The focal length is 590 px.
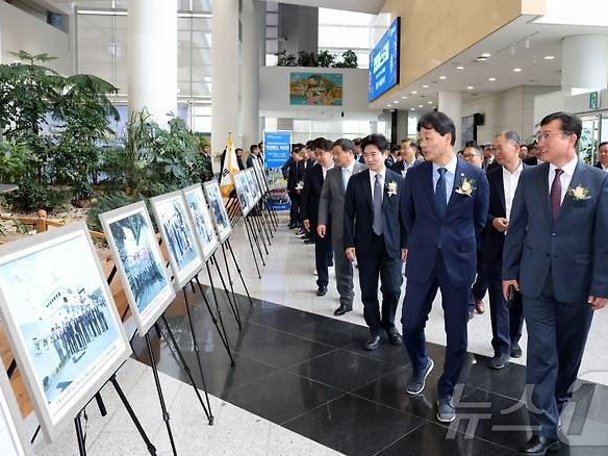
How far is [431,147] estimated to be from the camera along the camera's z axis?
321 cm

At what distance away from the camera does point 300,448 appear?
2.90 m

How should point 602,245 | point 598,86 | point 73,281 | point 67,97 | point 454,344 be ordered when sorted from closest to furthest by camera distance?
point 73,281 → point 602,245 → point 454,344 → point 67,97 → point 598,86

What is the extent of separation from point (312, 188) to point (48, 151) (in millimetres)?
3408

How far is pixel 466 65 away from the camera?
12557 mm

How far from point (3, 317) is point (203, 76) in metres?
22.5

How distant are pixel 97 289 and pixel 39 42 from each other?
18857mm

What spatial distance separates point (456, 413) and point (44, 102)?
654 cm

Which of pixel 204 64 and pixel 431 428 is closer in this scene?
pixel 431 428

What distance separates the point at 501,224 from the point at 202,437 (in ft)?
8.12

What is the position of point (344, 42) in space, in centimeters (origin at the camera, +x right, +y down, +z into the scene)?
(190, -881, 2781)

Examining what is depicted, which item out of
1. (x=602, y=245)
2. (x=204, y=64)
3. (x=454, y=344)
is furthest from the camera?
(x=204, y=64)

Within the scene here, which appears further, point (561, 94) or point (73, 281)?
point (561, 94)

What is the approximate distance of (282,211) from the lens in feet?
50.5

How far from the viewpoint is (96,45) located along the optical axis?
21.8 meters

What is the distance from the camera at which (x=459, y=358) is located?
320 cm

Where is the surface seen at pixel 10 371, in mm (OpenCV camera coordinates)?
(-1104, 539, 2223)

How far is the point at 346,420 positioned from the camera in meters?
3.22

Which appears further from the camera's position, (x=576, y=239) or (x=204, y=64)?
(x=204, y=64)

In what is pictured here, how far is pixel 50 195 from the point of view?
7688 mm

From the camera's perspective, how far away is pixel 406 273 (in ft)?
10.9

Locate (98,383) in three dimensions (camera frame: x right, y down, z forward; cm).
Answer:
(-63, 48, 182)

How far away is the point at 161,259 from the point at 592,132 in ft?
26.5
